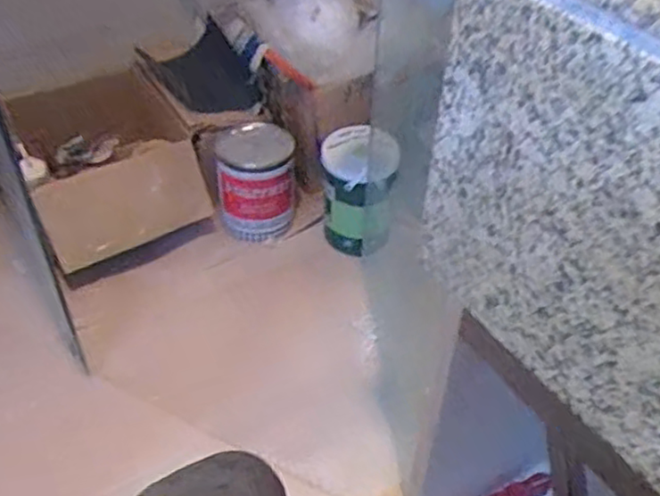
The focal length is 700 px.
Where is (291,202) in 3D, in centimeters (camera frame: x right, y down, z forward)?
(-8.7, -10.1, 155.7)

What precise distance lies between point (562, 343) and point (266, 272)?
115.2cm

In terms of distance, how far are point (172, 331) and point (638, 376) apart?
1.157 meters

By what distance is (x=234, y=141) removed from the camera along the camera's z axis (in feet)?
5.296

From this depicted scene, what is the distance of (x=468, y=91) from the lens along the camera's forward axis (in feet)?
1.378

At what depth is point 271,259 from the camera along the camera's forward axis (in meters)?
1.575

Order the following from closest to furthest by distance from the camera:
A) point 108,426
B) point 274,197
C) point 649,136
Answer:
point 649,136 → point 108,426 → point 274,197

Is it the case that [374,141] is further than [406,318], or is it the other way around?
[374,141]

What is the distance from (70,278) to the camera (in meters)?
1.479

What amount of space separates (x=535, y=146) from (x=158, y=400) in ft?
3.514

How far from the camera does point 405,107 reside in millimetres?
1498

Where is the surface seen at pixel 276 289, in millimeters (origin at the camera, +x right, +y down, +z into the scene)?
(-118, 91, 1528)

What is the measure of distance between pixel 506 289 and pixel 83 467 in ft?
3.413

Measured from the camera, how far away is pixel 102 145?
5.656 ft

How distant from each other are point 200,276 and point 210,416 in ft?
1.177

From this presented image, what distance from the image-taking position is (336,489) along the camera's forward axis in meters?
1.163

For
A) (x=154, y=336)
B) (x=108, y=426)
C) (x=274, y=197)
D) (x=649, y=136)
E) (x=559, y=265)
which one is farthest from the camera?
(x=274, y=197)

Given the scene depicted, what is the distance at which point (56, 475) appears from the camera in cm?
124.9

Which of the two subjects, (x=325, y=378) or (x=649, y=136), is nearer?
(x=649, y=136)

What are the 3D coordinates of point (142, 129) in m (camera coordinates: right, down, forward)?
(-0.456, -0.287, 1.688)

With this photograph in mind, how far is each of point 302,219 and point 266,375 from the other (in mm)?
383

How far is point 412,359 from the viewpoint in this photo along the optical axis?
131.3 cm
